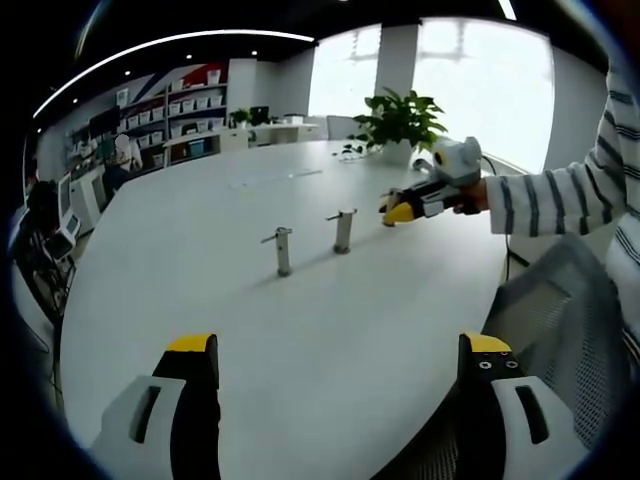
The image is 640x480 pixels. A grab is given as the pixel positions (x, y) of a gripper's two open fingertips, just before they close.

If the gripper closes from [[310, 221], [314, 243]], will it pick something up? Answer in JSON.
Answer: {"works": false, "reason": "misses"}

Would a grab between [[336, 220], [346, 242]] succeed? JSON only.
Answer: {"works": true}

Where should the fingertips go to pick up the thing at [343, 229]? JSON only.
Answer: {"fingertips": [[324, 226], [358, 235]]}

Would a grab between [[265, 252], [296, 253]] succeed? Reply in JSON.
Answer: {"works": true}

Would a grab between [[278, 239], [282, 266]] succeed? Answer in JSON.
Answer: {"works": true}

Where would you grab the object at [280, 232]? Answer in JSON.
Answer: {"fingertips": [[272, 246], [291, 259]]}

